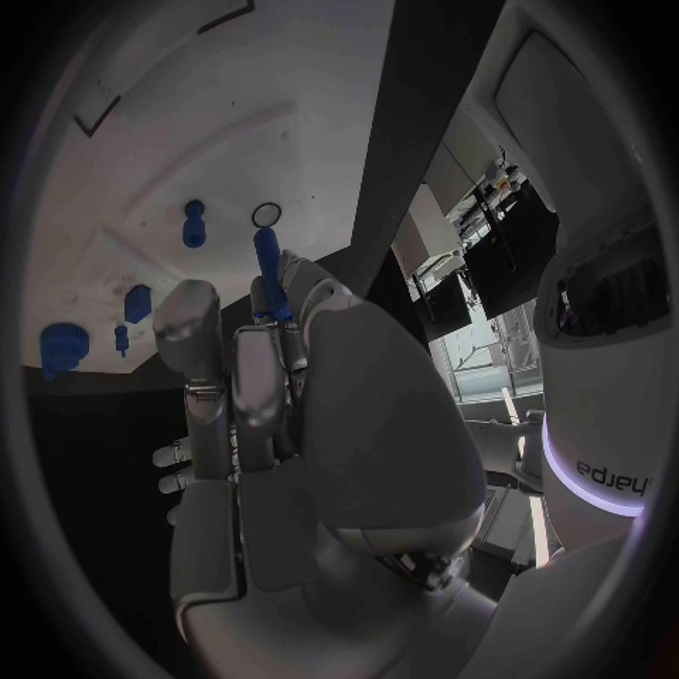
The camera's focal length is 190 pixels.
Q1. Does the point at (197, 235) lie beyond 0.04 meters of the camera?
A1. Yes.

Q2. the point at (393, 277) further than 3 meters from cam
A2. No.

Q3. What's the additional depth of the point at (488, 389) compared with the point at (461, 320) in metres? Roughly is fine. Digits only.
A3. 1.8

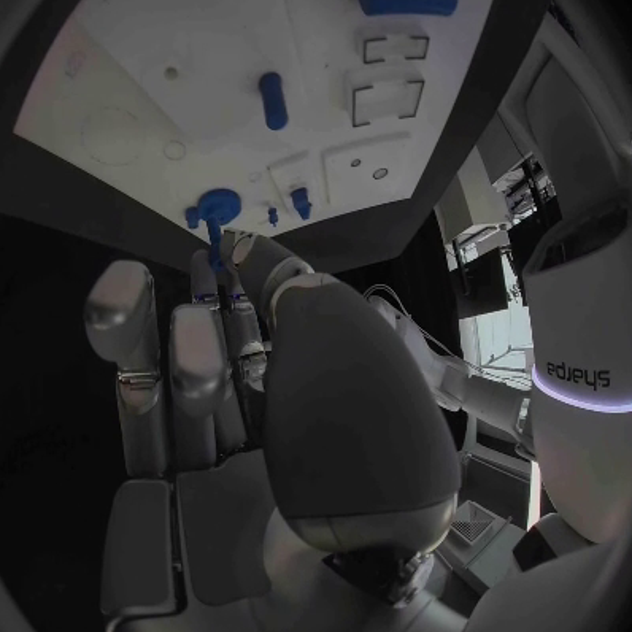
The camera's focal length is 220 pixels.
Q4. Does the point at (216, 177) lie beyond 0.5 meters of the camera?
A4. No.

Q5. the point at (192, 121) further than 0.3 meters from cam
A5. No.

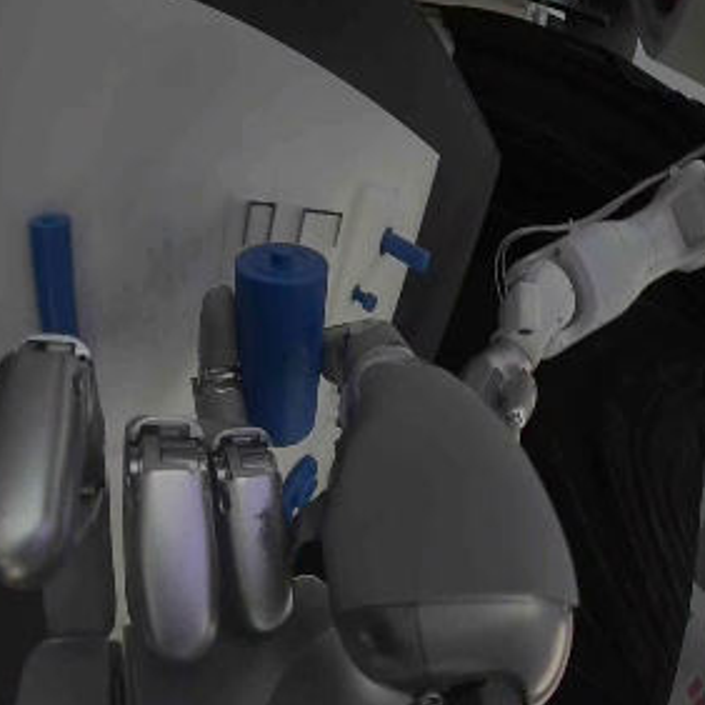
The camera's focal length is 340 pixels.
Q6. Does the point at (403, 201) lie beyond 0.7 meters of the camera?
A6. No.

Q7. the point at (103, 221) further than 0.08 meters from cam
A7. Yes.

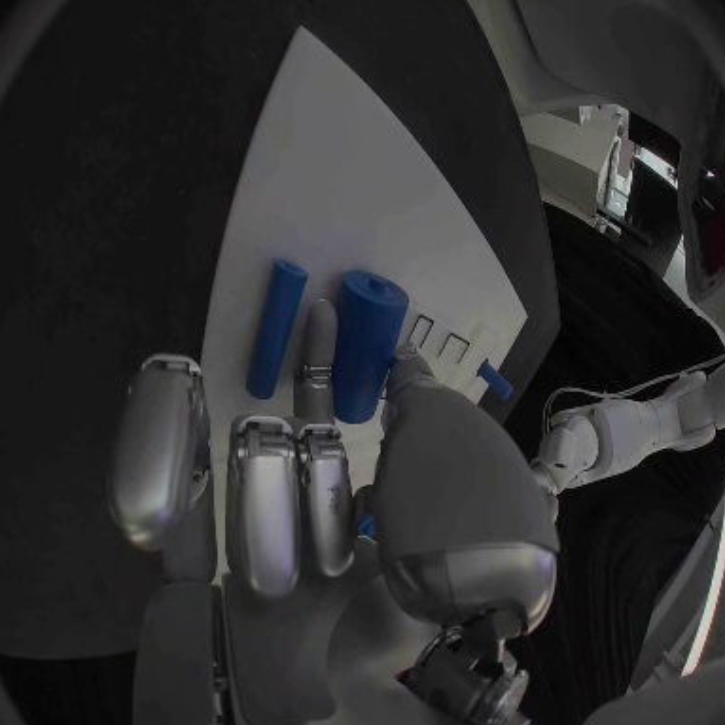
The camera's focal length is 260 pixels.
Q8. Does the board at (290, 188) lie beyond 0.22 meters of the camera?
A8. No.

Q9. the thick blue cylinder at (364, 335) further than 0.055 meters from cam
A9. Yes.

